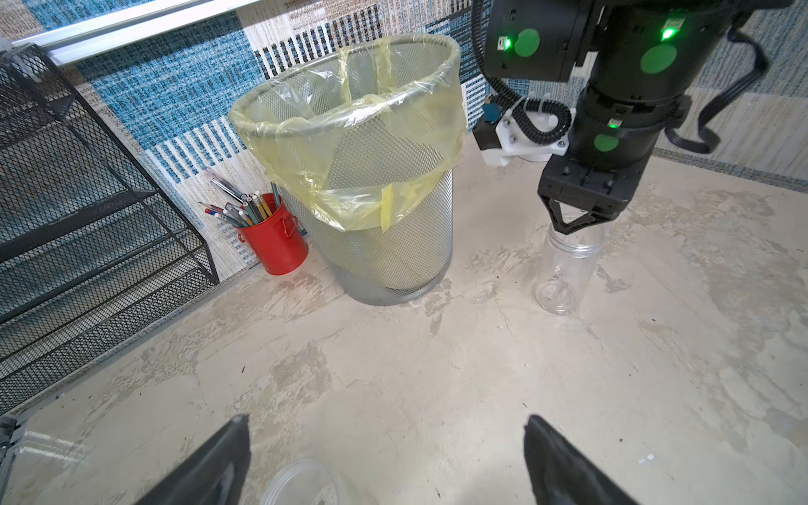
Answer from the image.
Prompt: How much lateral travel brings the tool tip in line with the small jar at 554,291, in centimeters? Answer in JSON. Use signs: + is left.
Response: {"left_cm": -20.9}

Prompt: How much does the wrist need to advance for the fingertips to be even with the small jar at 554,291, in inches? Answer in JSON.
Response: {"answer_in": 9.2}

